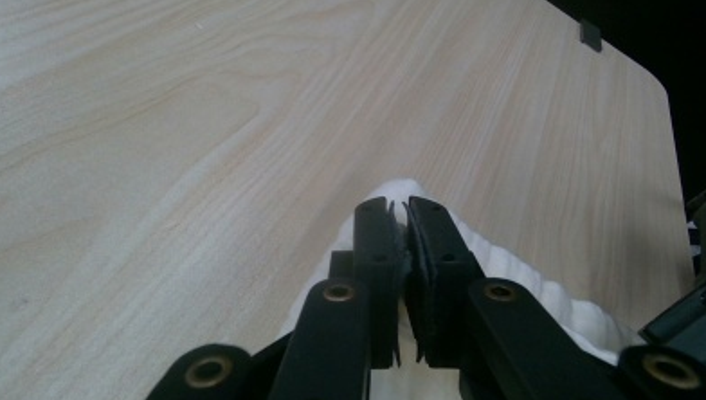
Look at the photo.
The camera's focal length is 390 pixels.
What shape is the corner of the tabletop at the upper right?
It is rounded off in a smooth curve.
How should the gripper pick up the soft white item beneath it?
Pinch a fold gently and lift slowly.
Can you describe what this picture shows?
A black two-fingered gripper is held over a soft white item with a ridged surface, lying on a pale wood-grain table.
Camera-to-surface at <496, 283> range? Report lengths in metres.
0.072
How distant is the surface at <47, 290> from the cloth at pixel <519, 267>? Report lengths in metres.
0.162
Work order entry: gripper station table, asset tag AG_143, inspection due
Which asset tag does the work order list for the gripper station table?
AG_143
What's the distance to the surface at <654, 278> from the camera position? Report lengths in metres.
0.195
